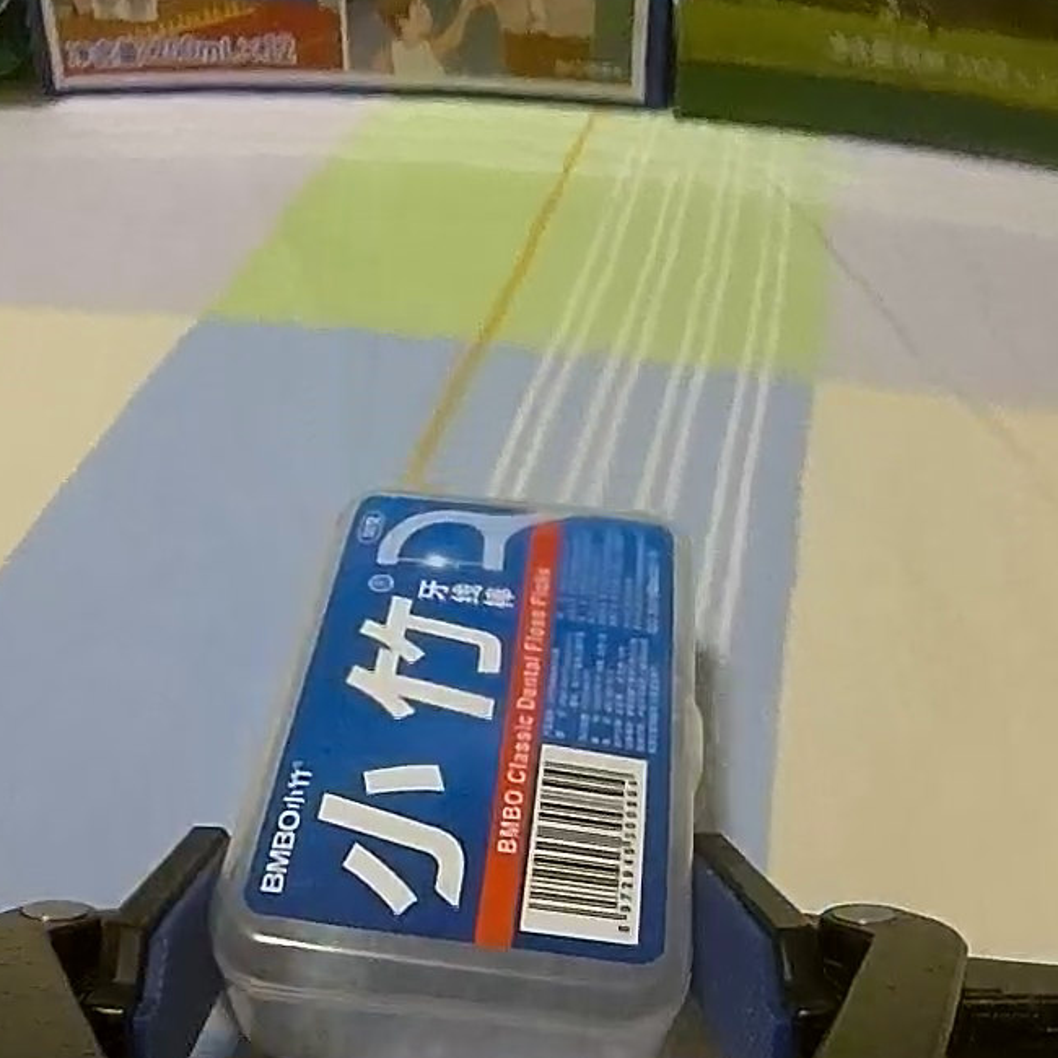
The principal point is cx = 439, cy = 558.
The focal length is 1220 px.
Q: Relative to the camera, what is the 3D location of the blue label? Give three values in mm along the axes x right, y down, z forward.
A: (3, 19, 133)
